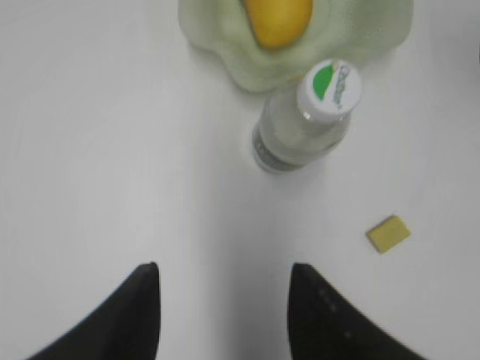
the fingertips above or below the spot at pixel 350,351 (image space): above
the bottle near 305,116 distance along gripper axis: 14 cm
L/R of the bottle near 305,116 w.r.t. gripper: right
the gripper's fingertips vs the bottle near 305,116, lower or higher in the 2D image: lower
